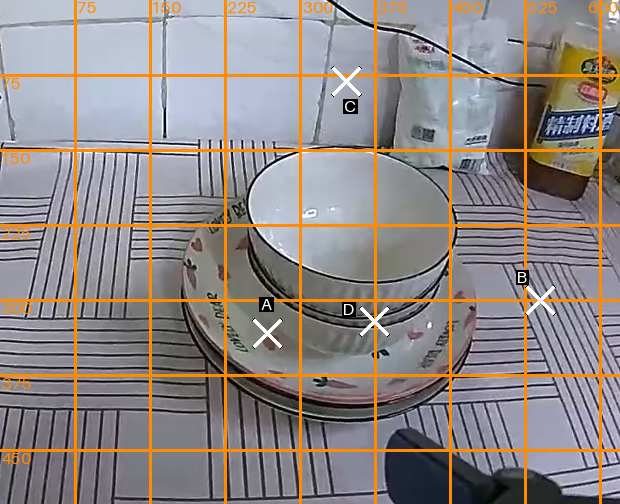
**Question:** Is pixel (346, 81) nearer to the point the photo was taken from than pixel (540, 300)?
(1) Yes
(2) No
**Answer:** 2

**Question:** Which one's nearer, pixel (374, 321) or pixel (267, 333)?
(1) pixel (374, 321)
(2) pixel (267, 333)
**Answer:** 1

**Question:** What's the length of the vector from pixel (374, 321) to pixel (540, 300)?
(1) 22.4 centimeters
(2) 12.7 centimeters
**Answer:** 1

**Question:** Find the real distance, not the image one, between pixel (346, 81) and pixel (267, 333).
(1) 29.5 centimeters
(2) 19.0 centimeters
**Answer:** 1

